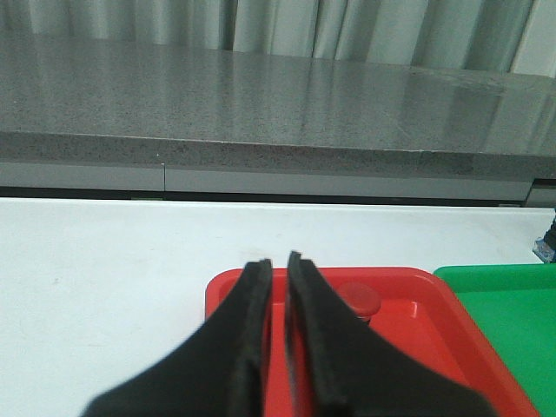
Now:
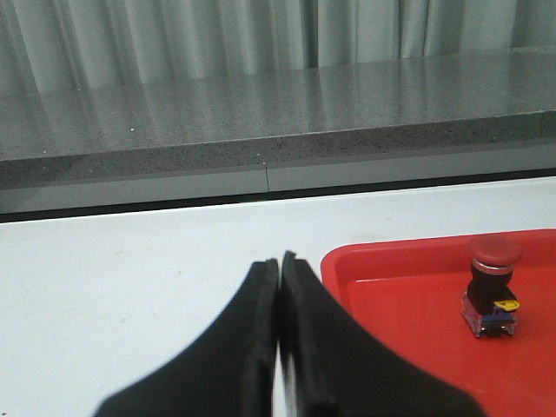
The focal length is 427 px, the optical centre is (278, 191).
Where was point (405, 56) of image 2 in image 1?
[317, 56]
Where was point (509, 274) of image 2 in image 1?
[366, 322]
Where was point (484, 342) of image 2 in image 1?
hidden
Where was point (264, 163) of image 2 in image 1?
[162, 164]
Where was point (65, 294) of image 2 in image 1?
out of view
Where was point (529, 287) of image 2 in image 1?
[384, 320]
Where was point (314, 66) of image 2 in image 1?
[229, 49]
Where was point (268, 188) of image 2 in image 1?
[163, 187]
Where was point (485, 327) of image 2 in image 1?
hidden
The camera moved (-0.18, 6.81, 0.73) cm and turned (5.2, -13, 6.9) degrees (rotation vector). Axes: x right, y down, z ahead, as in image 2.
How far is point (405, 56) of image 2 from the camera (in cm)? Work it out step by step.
Match in image 1: (317, 56)
Lens distortion: small
Corrected for the turn = (317, 56) rotated by (-5.2, 13, -6.9) degrees = (401, 83)
Shift in y = 83 − 56 = 27 px
Pixels from centre = 83 − 191 = -108 px
Depth = (focal length × move down − pixels from centre × move ahead) ÷ shift = (427 × 6.81 − (-108) × 0.73) ÷ 27 = (2907.87 − (-78.84)) ÷ 27 = 2986.71 ÷ 27 = 110.6 cm
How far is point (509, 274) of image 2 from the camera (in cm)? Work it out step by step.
Match in image 1: (366, 322)
Lens distortion: small
Corrected for the turn = (366, 322) rotated by (-5.2, 13, -6.9) degrees = (499, 360)
Shift in y = 360 − 274 = 86 px
Pixels from centre = 360 − 191 = 169 px
Depth = (focal length × move down − pixels from centre × move ahead) ÷ shift = (427 × 6.81 − 169 × 0.73) ÷ 86 = (2907.87 − 123.37) ÷ 86 = 2784.5 ÷ 86 = 32.4 cm
